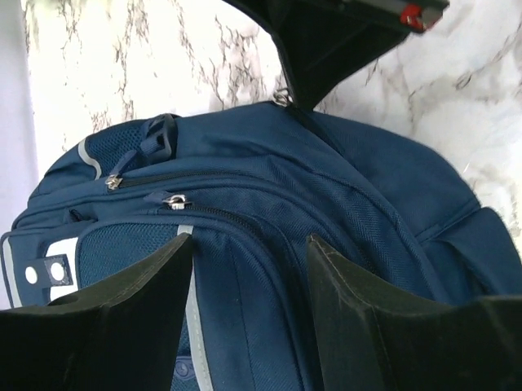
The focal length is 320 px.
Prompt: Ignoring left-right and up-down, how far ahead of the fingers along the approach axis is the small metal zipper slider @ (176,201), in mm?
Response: Still 32 mm.

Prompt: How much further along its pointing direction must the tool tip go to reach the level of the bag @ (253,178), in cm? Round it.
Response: 4 cm forward.

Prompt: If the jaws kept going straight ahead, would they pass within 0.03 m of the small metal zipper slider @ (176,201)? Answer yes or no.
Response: no

